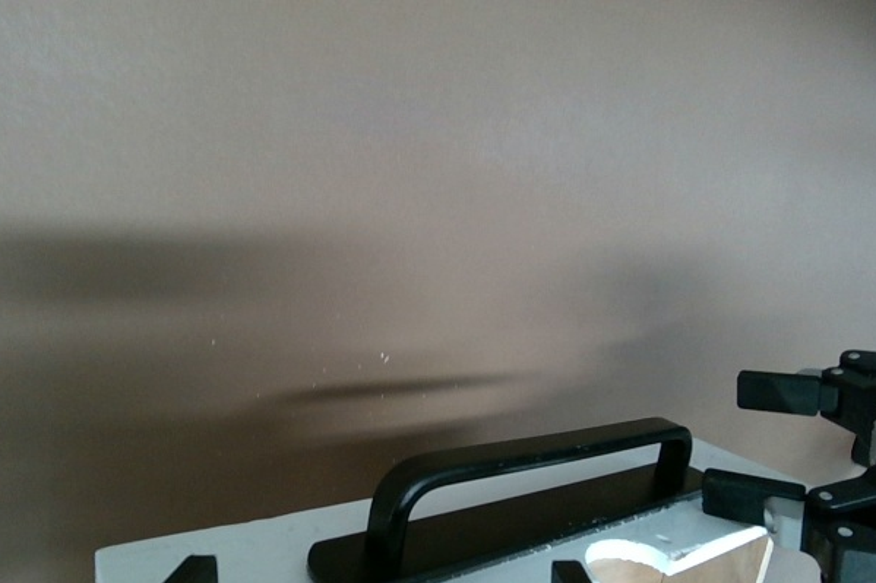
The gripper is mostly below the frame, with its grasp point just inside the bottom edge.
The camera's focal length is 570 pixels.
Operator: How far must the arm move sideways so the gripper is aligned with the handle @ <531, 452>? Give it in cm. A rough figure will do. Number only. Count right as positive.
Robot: +6
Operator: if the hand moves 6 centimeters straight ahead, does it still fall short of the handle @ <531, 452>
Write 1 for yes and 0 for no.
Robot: 1
